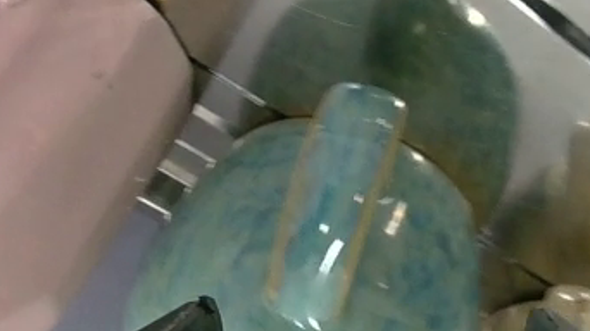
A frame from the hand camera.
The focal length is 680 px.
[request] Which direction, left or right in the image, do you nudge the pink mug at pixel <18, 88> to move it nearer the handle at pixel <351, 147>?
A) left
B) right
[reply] B) right
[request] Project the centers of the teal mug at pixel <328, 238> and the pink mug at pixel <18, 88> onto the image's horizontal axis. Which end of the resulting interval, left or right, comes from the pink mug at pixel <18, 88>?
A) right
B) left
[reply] B) left
